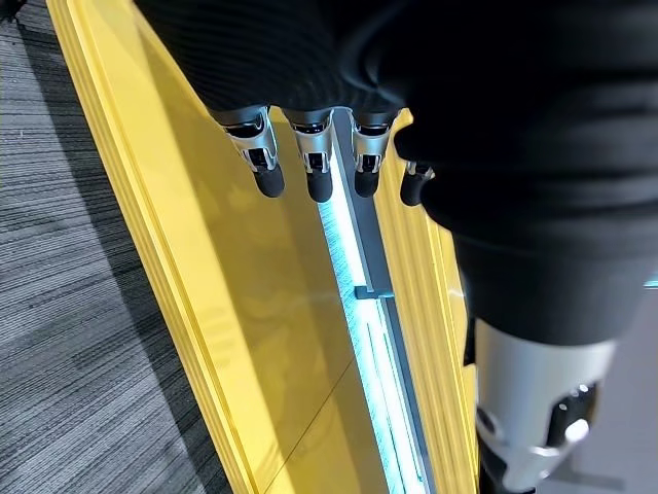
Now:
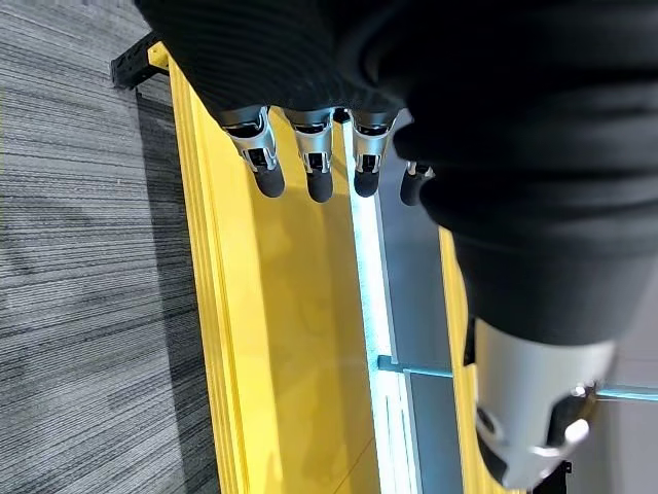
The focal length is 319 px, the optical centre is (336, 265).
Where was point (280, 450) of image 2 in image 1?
[257, 380]
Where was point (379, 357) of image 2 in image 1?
[356, 288]
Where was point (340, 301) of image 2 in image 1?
[300, 235]
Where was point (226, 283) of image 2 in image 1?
[163, 227]
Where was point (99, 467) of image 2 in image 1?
[80, 423]
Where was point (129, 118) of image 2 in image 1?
[15, 57]
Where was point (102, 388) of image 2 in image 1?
[63, 351]
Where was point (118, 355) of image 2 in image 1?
[72, 317]
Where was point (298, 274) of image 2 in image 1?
[247, 211]
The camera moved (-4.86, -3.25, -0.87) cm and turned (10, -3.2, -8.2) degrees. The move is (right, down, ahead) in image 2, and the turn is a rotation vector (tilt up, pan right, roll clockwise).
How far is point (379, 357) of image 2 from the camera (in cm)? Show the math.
In image 1: (356, 288)
Lens distortion: small
Without the rotation = (356, 288) rotated by (-10, 3.2, 8.2) degrees = (367, 349)
Disparity in x = 367 - 379 = -12 px
Pixels from centre = 367 - 336 = 31 px
Depth = (focal length * move right - pixels from centre * move ahead) / disparity = (319 * (-4.86) - 31 * (-0.87)) / (-12) = (-1550.34 - (-26.97)) / (-12) = -1523.37 / (-12) = 126.9 cm
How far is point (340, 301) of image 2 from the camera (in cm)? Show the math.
In image 1: (300, 235)
Lens distortion: small
Without the rotation = (300, 235) rotated by (-10, 3.2, 8.2) degrees = (319, 287)
Disparity in x = 319 - 340 = -21 px
Pixels from centre = 319 - 336 = -17 px
Depth = (focal length * move right - pixels from centre * move ahead) / disparity = (319 * (-4.86) - (-17) * (-0.87)) / (-21) = (-1550.34 - 14.79) / (-21) = -1565.13 / (-21) = 74.5 cm
